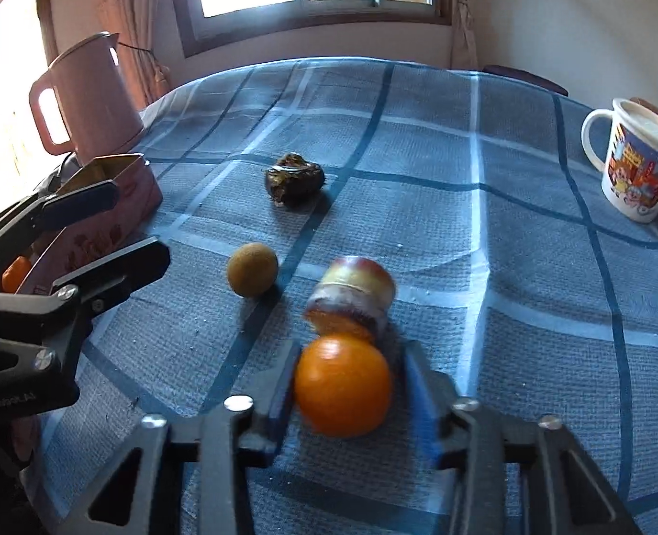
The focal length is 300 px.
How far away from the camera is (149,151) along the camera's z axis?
331 millimetres

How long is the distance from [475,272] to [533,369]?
0.193 ft

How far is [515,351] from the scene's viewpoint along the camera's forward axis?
0.11 metres

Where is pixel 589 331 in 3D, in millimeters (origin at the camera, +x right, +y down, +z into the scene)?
(143, 35, 111)

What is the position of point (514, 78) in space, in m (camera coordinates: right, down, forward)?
(1.068, -1.130, 1.204)

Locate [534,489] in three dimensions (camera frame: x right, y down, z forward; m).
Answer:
(0.048, 0.053, 0.041)

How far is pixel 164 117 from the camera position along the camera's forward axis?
15.75 inches

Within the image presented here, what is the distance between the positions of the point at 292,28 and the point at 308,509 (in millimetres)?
1518

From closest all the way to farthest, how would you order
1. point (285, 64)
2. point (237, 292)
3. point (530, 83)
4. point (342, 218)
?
point (237, 292) < point (342, 218) < point (285, 64) < point (530, 83)

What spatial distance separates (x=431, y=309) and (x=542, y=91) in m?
0.31

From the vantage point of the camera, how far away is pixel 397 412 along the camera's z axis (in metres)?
0.11

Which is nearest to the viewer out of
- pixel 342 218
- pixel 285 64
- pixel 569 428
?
pixel 569 428

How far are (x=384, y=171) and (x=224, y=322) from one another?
0.16 metres

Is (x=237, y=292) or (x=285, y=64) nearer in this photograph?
(x=237, y=292)

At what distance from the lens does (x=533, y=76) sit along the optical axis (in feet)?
4.33

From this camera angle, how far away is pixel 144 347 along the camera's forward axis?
138 mm

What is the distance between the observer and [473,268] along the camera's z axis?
0.14 metres

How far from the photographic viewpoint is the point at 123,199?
0.658 feet

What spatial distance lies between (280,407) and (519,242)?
166mm

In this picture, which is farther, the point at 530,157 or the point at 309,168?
the point at 530,157

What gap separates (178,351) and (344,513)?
0.11 metres

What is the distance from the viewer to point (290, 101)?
1.046ft

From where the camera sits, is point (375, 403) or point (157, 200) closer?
point (375, 403)
